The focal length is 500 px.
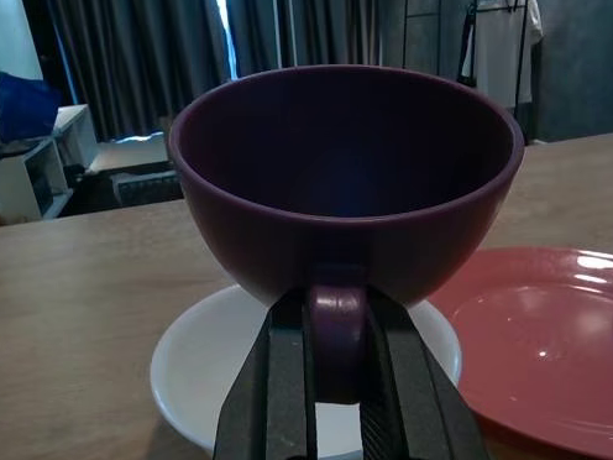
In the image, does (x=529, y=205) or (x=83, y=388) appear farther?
(x=529, y=205)

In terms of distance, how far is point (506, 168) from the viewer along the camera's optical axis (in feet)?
0.360

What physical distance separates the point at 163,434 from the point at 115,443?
0.083 feet

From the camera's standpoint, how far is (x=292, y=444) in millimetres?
65

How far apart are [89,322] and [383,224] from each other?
33.4 centimetres

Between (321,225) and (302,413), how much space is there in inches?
1.45

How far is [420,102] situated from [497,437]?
0.169 meters

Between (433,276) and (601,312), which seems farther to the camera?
(601,312)

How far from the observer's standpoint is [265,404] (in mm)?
71

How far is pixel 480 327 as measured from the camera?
1.023ft

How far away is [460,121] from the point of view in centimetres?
14.6

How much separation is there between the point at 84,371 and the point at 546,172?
53.7 cm

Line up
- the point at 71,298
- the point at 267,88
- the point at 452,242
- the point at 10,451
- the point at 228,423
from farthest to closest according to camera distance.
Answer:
the point at 71,298 → the point at 10,451 → the point at 267,88 → the point at 452,242 → the point at 228,423

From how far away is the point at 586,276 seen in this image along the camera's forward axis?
35.4 cm

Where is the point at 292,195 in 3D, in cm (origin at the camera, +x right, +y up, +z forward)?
(-0.5, 1.2, 17.3)

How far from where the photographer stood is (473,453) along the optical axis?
0.066 m

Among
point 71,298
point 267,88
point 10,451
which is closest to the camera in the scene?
point 267,88

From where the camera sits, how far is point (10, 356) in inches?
13.04

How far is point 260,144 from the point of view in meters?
0.163

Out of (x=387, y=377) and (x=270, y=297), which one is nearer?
(x=387, y=377)

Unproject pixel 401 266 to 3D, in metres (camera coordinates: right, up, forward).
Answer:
(0.020, -0.008, 0.106)

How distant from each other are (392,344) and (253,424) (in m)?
0.027

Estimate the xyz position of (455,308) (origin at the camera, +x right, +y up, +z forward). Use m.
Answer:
(0.096, -0.051, 0.330)
